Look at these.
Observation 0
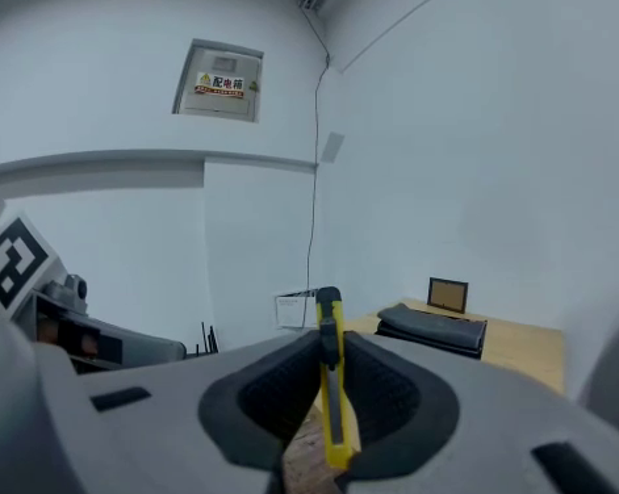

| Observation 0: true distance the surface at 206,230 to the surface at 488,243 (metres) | 1.208 |
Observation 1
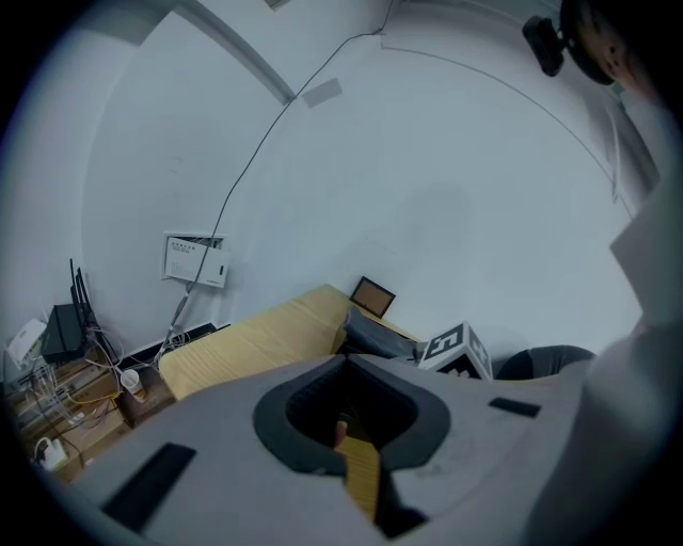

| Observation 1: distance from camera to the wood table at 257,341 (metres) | 0.270 |
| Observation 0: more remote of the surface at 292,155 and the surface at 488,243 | surface at 292,155 |
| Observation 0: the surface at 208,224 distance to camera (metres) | 0.975 |
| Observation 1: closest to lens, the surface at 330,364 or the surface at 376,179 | surface at 330,364 |
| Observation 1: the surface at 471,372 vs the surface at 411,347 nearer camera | surface at 471,372 |
